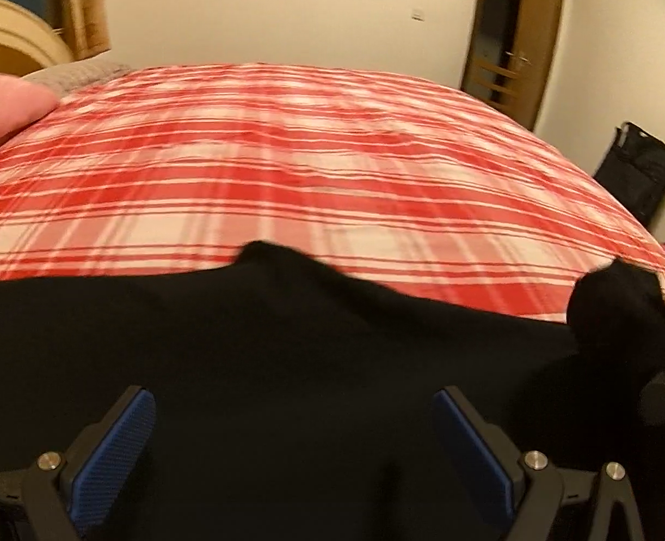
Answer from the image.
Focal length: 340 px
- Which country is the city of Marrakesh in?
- Morocco
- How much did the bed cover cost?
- The photo can't tell us that
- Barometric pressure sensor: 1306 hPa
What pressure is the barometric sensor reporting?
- 1306 hPa
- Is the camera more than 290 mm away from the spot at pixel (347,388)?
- no
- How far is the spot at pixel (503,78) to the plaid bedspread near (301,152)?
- It comes to 2372 mm.
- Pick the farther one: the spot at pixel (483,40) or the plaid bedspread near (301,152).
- The spot at pixel (483,40), I'd say.
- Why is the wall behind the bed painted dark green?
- It isn't; the wall is a pale cream
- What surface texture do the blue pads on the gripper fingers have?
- Fine ridges
